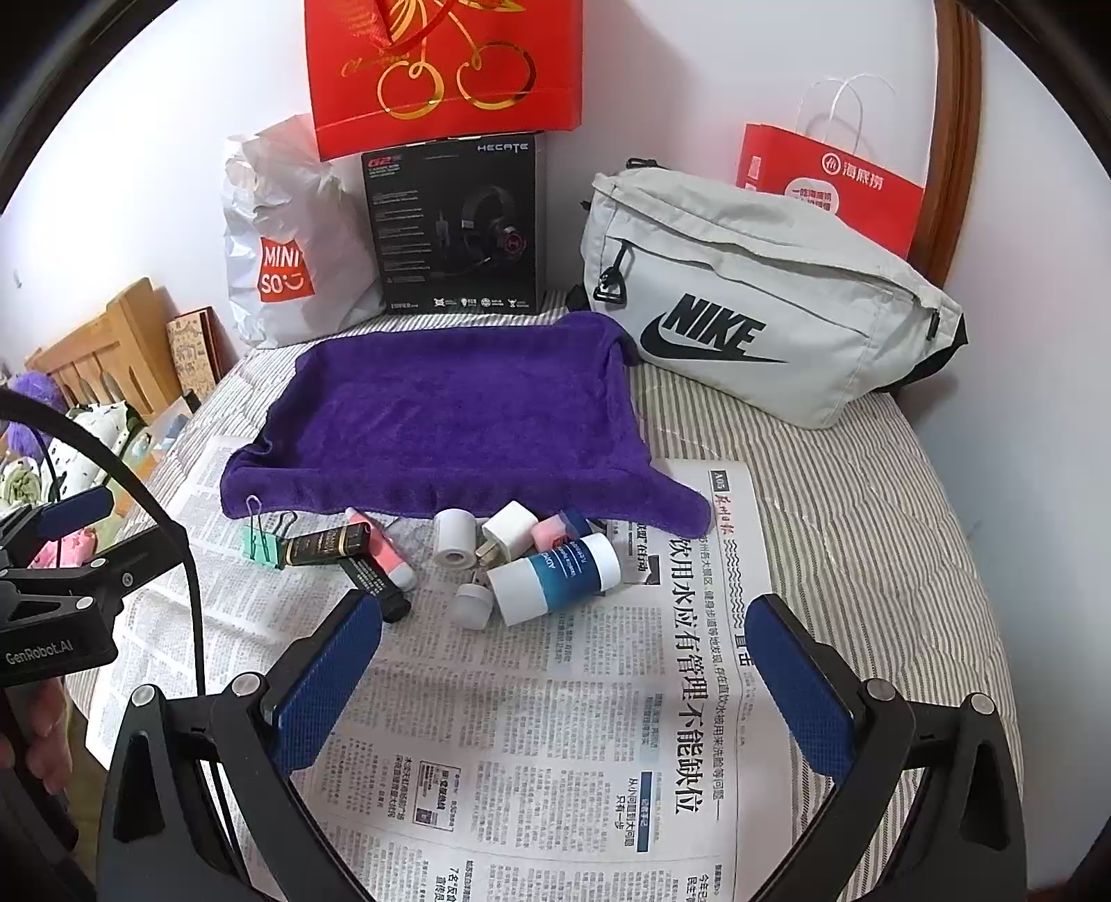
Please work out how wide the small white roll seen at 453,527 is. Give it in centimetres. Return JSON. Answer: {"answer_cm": 2.8}
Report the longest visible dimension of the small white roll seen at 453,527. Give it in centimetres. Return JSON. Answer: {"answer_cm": 4.1}
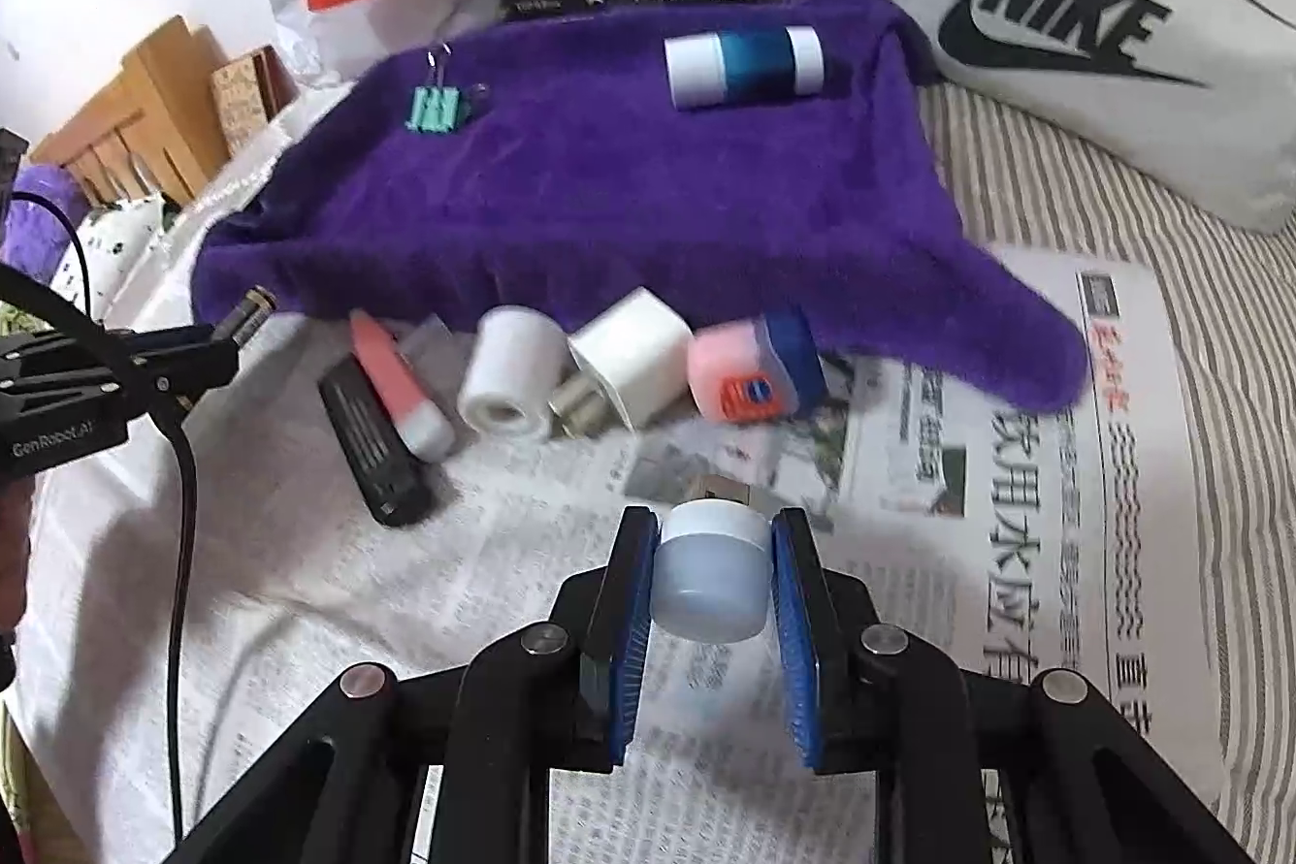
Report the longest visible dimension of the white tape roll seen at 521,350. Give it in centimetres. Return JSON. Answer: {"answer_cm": 4.0}
